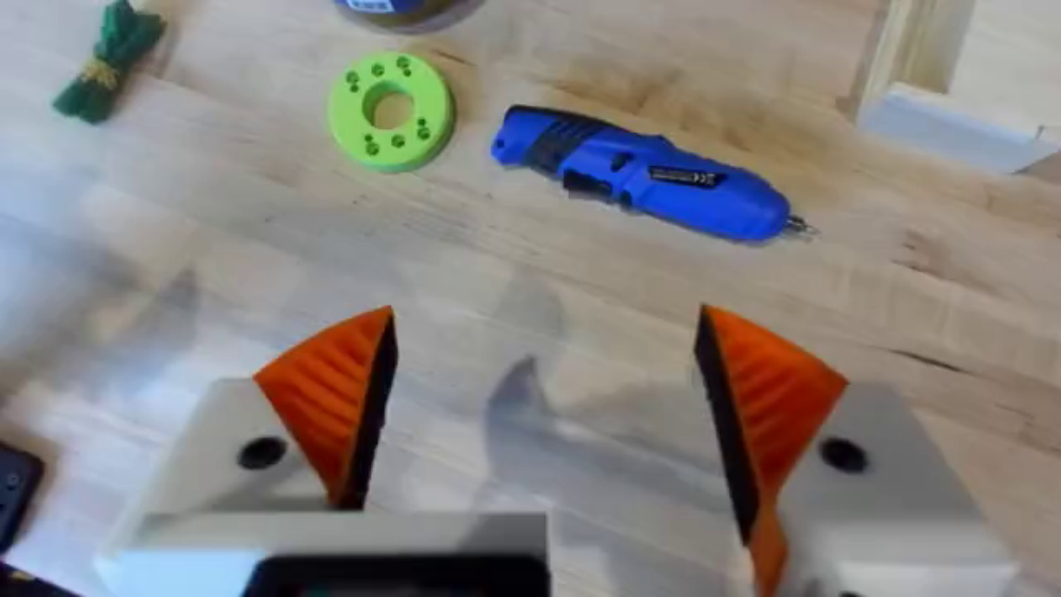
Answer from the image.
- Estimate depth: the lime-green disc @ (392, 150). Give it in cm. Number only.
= 43.3
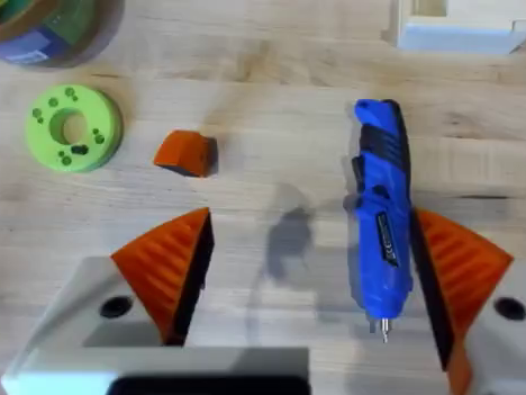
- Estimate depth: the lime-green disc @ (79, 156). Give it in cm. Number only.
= 40.3
